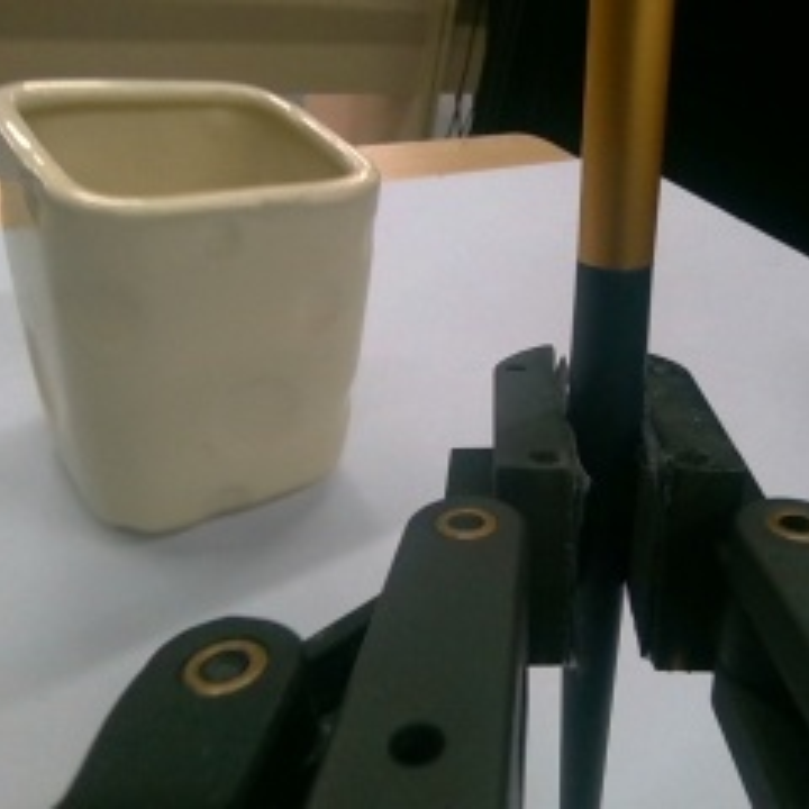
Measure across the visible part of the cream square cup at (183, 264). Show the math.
Physical size ≈ 13.1 cm
Edges: (183, 82), (183, 527)
Size in the image = 527 - 82 = 445 px
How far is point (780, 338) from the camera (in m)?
0.42
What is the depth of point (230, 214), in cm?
16.5
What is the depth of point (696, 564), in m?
0.08
